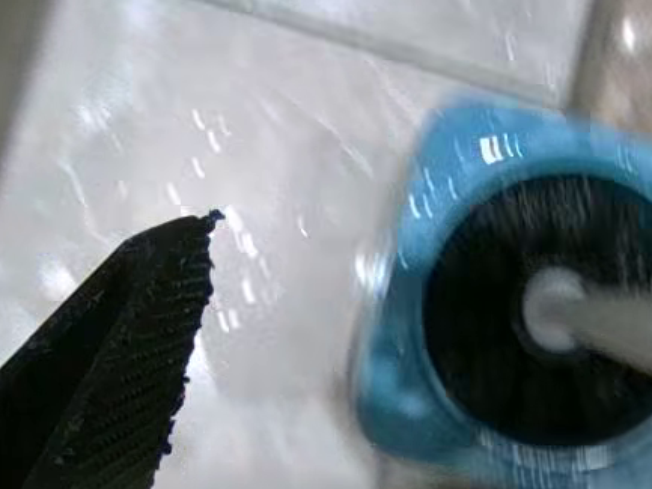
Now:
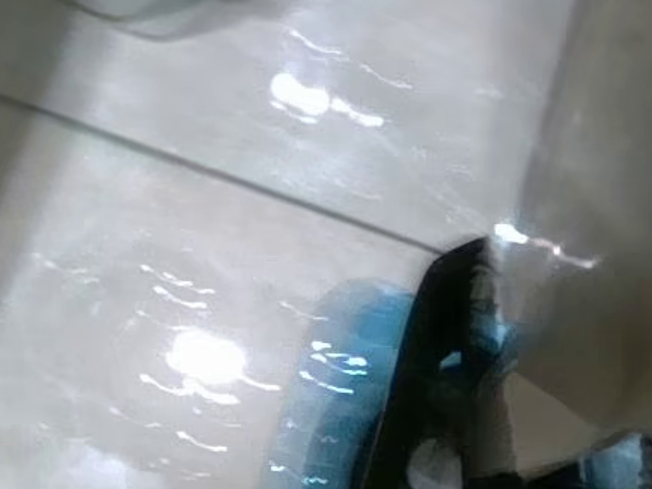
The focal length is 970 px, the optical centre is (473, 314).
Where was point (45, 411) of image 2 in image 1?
[67, 264]
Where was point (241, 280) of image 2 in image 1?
[261, 116]
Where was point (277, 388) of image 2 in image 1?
[302, 225]
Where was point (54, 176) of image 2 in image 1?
[52, 11]
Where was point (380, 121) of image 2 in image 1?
out of view
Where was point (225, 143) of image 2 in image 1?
out of view
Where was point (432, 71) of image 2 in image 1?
out of view
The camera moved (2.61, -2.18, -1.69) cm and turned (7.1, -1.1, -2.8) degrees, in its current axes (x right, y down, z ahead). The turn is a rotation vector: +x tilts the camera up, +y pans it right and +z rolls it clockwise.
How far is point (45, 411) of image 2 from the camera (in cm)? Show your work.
Same point in image 1: (67, 264)
Lens distortion: small
Corrected for the turn = (67, 264) rotated by (-7.1, 1.1, 2.8) degrees = (89, 365)
Disparity in y = 365 − 411 = -46 px
Pixels from centre = 365 − 314 = 51 px
Depth = (focal length × move down − pixels from centre × move ahead) ÷ disparity = (970 × (-2.18) − 51 × (-1.69)) ÷ (-46) = (-2114.6 − (-86.19)) ÷ (-46) = -2028.41 ÷ (-46) = 44.1 cm
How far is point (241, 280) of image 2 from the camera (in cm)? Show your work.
Same point in image 1: (261, 116)
Lens distortion: small
Corrected for the turn = (261, 116) rotated by (-7.1, 1.1, 2.8) degrees = (291, 230)
Disparity in x = 291 − 241 = 50 px
Pixels from centre = 291 − 473 = -182 px
Depth = (focal length × move right − pixels from centre × move ahead) ÷ disparity = (970 × 2.61 − (-182) × (-1.69)) ÷ 50 = (2531.7 − 307.58) ÷ 50 = 2224.12 ÷ 50 = 44.5 cm
